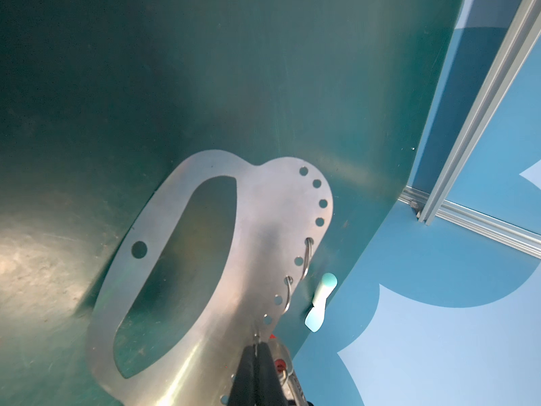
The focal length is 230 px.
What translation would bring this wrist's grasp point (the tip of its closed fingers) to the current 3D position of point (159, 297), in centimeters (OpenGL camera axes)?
(-6.3, 0.3, -4.6)

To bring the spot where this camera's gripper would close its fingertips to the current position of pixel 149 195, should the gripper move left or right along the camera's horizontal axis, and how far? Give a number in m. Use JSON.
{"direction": "left", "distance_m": 0.052}

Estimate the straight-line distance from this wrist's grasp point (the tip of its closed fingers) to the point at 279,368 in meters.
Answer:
0.06

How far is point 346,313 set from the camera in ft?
2.02

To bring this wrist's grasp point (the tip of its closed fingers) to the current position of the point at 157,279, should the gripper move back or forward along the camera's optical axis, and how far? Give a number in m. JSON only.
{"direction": "forward", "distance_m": 0.040}

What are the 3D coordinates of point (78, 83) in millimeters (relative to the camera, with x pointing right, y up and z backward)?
(-64, 37, -75)

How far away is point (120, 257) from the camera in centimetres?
10.7

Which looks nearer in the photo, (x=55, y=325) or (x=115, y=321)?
(x=55, y=325)

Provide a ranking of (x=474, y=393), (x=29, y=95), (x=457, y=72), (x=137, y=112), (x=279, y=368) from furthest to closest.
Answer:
(x=474, y=393) > (x=457, y=72) > (x=279, y=368) > (x=137, y=112) > (x=29, y=95)

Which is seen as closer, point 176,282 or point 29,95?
point 29,95

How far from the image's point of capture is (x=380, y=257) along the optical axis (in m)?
0.65

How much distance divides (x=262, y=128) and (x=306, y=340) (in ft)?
2.03

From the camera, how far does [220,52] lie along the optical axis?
0.11 meters

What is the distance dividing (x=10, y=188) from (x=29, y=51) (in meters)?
0.04

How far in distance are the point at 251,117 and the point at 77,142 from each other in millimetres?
87

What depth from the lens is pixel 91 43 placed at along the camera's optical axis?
0.07 m

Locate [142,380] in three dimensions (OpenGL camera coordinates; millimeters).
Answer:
(-93, -120, -148)

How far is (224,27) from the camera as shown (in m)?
0.11

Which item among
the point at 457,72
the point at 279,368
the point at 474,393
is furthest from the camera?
the point at 474,393

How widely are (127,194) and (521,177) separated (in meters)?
0.67

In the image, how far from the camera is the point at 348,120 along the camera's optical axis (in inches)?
9.36

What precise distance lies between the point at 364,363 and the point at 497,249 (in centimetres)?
42.3

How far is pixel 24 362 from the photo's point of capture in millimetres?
89

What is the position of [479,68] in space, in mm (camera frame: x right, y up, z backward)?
(314, 188, -390)

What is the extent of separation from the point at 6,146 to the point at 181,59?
2.62 inches

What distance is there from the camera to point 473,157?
1.667ft

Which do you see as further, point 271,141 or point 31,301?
point 271,141
